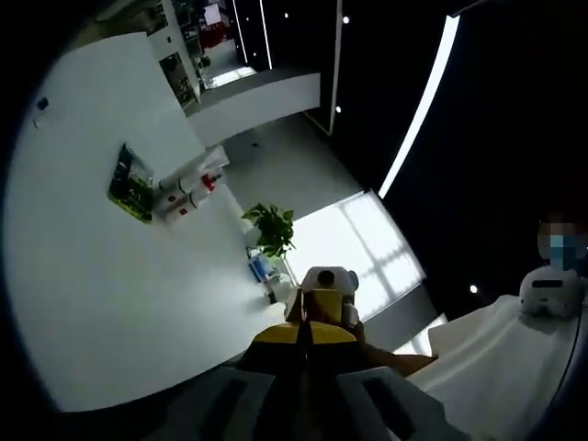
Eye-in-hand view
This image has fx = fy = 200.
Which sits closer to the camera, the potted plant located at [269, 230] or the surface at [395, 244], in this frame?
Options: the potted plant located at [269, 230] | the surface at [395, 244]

the potted plant located at [269, 230]

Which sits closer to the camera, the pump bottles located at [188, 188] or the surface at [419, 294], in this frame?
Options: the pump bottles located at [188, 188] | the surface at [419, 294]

the pump bottles located at [188, 188]

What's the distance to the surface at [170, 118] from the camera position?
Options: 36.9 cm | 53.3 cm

53.3 cm

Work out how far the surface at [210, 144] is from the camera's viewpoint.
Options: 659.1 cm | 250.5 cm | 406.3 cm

250.5 cm

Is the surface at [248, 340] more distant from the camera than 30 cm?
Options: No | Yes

Yes

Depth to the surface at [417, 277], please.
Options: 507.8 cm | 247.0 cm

247.0 cm

